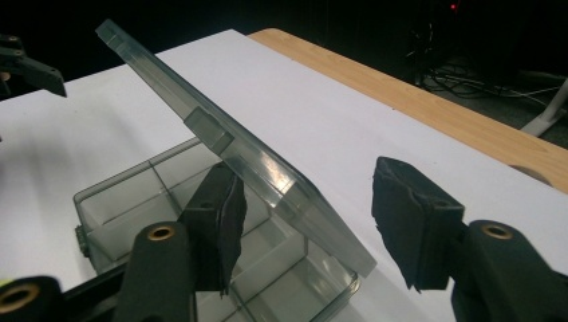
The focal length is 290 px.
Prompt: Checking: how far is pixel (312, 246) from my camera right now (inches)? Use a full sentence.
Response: The distance from the camera to pixel (312, 246) is 8.7 inches.

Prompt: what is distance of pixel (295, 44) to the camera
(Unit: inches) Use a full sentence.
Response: The camera is separated from pixel (295, 44) by 22.4 inches.

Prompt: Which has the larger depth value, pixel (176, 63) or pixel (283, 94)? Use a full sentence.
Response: Seen from the camera, of pixel (176, 63) and pixel (283, 94) the further one is pixel (176, 63).

